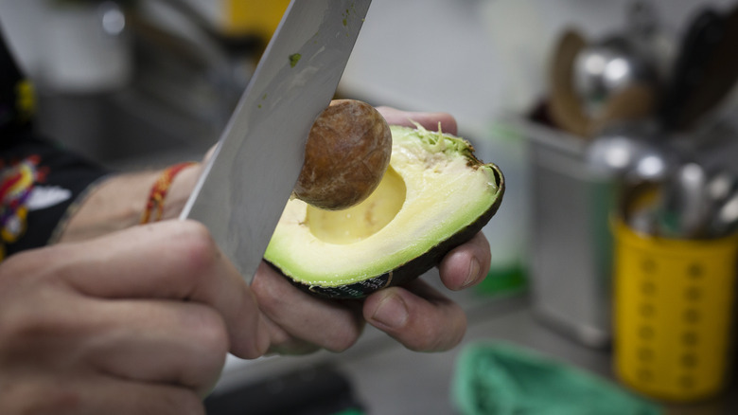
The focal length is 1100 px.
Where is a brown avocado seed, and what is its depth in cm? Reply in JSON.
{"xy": [344, 155], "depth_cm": 40.4}
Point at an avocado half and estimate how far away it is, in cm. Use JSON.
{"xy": [391, 219], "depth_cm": 44.2}
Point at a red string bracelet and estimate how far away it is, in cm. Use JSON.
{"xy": [161, 192], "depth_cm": 52.0}
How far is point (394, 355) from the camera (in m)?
0.74
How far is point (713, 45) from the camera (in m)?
0.66
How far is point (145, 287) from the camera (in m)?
0.35
